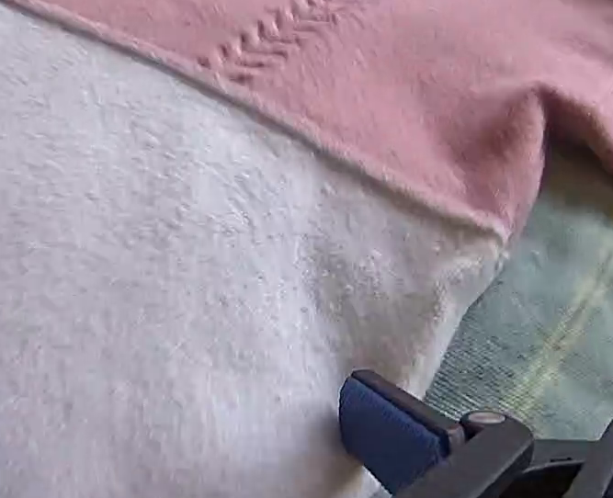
How far away from the viewer does point (544,488) sit (metres)? A rough figure will do. Leave out the unit.
0.09
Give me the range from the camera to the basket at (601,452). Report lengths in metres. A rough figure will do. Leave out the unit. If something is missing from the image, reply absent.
absent
what is distance of point (576,492) to the camera
Report lengths in metres. A rough figure will do. Leave out the unit.
0.07
Which would the camera see as farther away: point (285,7) or the sweater at (110,231)? If something is missing from the image, reply absent.
point (285,7)
